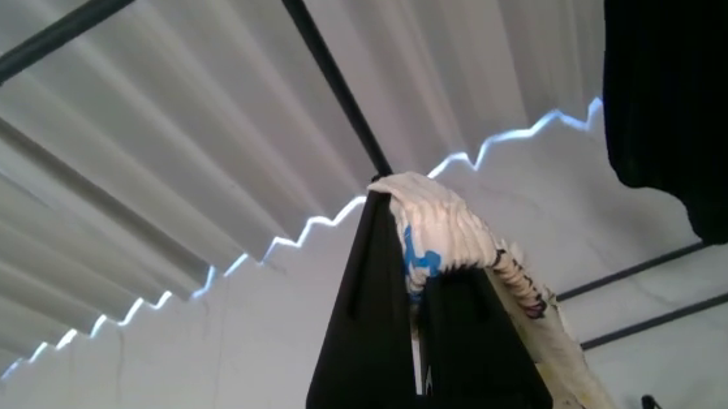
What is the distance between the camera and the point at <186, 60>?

The estimated depth of the point at <186, 60> from the camera is 1.2 m.

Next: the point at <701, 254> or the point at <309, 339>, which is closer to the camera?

Between the point at <701, 254> and the point at <309, 339>, the one more in the foreground is the point at <701, 254>.

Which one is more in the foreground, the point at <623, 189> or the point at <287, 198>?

Of the two, the point at <623, 189> and the point at <287, 198>, the one nearest the camera is the point at <623, 189>.

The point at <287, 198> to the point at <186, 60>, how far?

The distance from the point at <287, 198> to the point at <186, 60> is 0.7 m.

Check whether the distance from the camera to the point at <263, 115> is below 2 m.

Yes

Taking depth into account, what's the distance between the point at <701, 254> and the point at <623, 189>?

distance from the point at <701, 254> to the point at <623, 189> is roughly 0.3 m

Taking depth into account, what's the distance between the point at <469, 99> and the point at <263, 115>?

A string stretched from the point at <469, 99> to the point at <263, 115> would measure 0.7 m.

